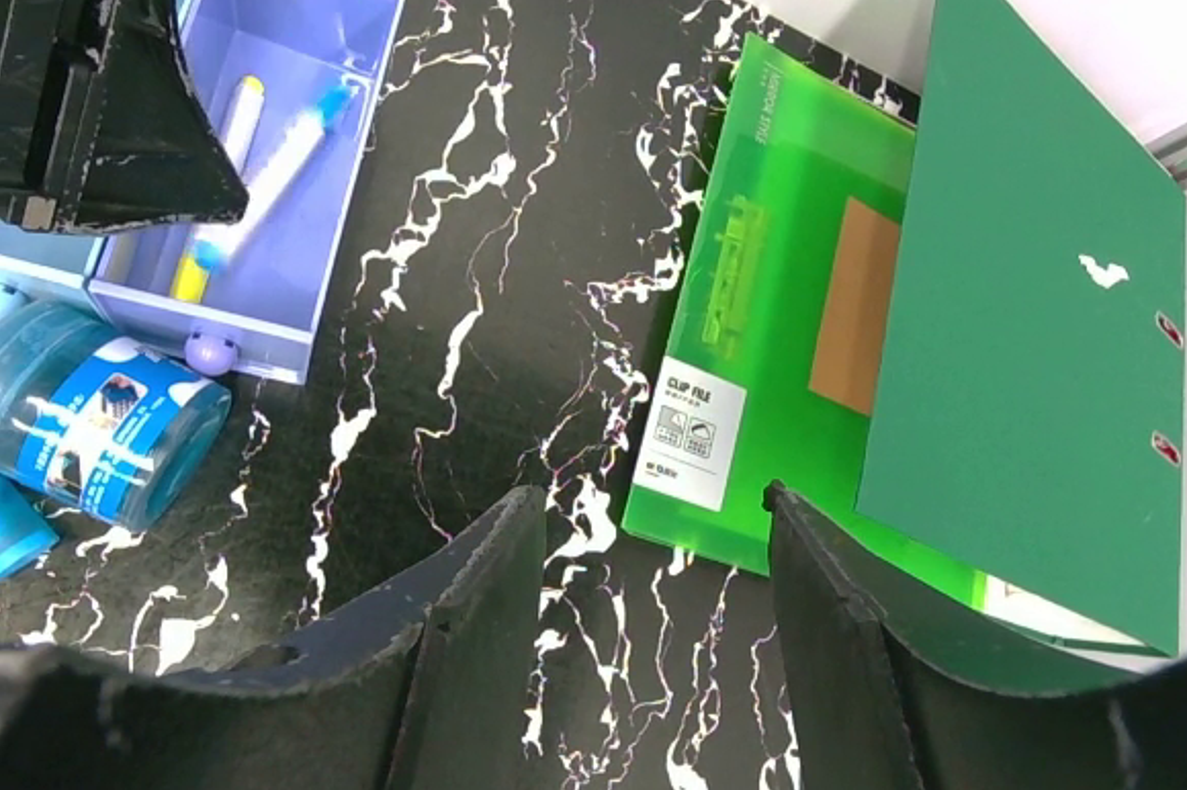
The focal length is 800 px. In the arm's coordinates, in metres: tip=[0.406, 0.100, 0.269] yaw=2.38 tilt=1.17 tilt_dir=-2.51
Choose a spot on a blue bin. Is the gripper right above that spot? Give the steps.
Blue bin: pixel (281, 17)
Going straight down, the gripper lands at: (450, 581)
Gap right in the image ≈ -0.101 m
Gap up in the image ≈ 0.253 m
Image right, in the arm's axes = (cos(yaw), sin(yaw)) = (cos(2.38), sin(2.38)) = (-0.724, 0.690)
Image up, in the arm's axes = (-sin(yaw), cos(yaw)) = (-0.690, -0.724)
Move = gap right · image right + gap up · image up = -0.101 · (-0.724, 0.690) + 0.253 · (-0.690, -0.724) = (-0.101, -0.253) m
Target = tip + move = (0.406, 0.100) + (-0.101, -0.253) = (0.305, -0.153) m
Length of the move = √((-0.101)² + (-0.253)²) = 0.272 m
Lined up (within 0.02 m)? 0.272 ≥ 0.02, so no
